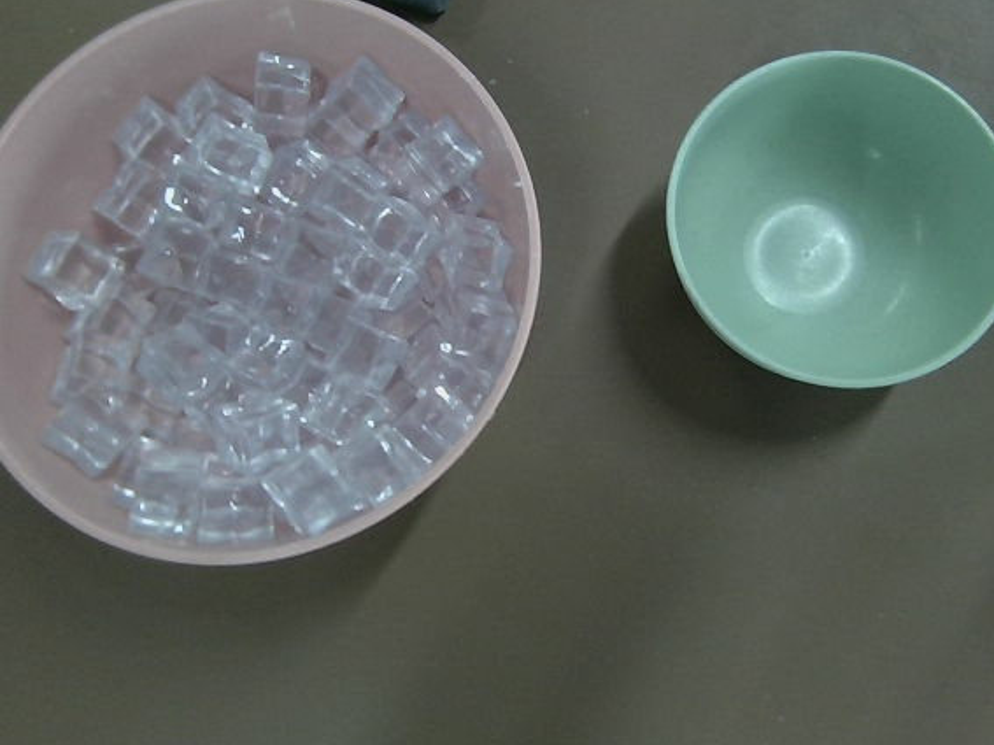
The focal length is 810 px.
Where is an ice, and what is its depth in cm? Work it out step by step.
Position in the image: (72, 269)
Edges: (55, 298), (94, 244)
Size in pixels = sqrt((94 - 55)**2 + (298 - 244)**2) = 67 px
True size ~ 2.5 cm
Depth = focal length * true size / size in pixels = 810 * 2.5 / 67 = 30.2 cm
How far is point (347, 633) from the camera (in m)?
0.34
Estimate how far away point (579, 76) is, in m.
0.38
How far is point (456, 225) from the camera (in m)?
0.32
